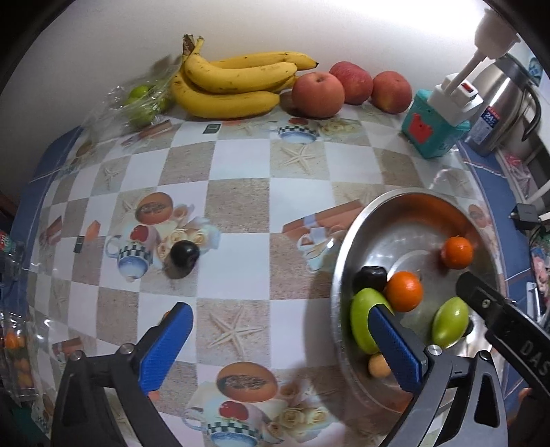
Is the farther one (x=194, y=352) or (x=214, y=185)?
(x=214, y=185)

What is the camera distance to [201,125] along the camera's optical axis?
250 mm

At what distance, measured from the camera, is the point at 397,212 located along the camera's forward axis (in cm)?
19.0

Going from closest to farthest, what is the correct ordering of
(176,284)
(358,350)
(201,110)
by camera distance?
(358,350) → (176,284) → (201,110)

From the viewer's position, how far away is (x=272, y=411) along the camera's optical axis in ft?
0.465

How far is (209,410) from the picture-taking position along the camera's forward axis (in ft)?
0.454

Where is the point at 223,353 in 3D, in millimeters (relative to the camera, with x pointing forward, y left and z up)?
(160, 48, -97)

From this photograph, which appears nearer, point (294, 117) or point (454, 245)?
point (454, 245)

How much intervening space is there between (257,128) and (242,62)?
11.7 cm

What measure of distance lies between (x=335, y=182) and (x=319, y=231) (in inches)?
2.49

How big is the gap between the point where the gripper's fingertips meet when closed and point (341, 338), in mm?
59

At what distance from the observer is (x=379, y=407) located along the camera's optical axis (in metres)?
0.115

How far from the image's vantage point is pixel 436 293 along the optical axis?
0.179 m

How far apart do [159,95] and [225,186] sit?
0.662 feet

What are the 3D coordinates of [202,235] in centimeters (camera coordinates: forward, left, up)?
(19.6, 7.4, 0.7)

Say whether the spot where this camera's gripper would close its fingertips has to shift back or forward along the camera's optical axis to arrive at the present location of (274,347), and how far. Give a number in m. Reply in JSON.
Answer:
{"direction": "forward", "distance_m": 0.033}

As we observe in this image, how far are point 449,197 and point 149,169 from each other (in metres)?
0.410

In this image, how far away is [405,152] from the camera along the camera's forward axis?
0.244 metres

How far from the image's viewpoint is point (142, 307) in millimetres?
170

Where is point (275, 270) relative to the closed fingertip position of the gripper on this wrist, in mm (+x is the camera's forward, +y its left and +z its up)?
(56, 2, 9)

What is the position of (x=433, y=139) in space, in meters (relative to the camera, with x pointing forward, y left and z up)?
(0.210, -0.216, 0.144)

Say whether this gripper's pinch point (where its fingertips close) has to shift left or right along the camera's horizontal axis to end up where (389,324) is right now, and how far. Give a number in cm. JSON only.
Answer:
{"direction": "right", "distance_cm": 5.3}

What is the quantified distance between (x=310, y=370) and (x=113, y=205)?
0.955 ft

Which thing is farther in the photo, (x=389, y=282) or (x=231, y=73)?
(x=231, y=73)

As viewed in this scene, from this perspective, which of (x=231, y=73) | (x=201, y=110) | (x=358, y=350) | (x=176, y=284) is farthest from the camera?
(x=201, y=110)

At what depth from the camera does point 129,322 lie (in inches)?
6.45

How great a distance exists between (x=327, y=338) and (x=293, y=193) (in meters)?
0.143
